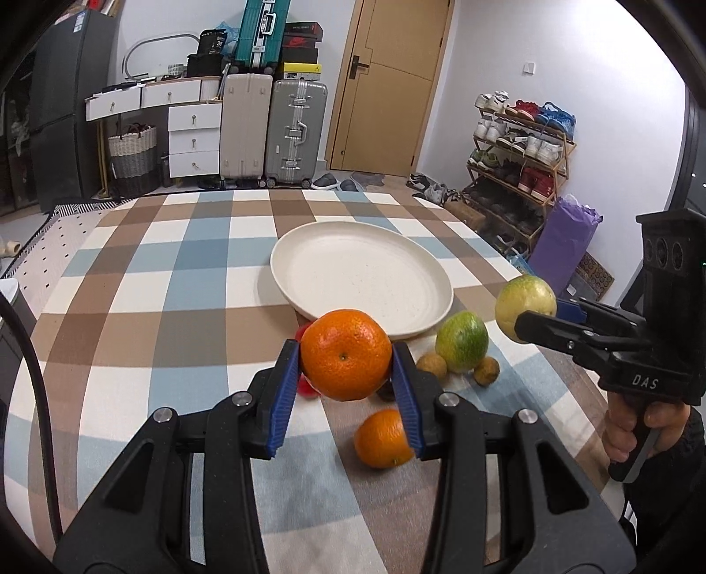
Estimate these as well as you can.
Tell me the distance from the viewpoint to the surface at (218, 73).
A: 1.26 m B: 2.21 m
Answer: A
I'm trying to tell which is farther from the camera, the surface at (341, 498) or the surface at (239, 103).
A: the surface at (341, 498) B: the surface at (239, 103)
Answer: B
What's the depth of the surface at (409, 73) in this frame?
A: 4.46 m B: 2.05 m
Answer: B
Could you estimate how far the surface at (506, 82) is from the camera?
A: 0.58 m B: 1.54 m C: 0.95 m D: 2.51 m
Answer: B
